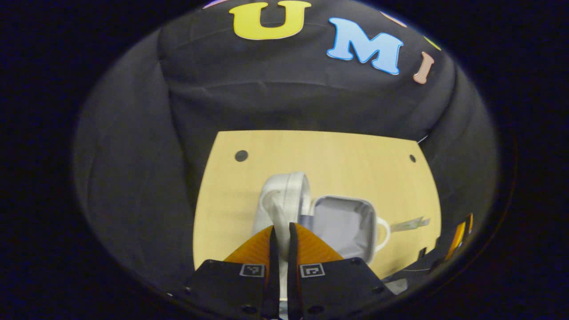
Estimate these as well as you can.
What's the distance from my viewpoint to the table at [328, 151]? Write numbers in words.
sixty-two centimetres

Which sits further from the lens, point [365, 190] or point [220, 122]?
point [220, 122]

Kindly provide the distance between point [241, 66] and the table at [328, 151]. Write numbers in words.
sixty-six centimetres

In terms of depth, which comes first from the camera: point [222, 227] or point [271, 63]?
point [222, 227]

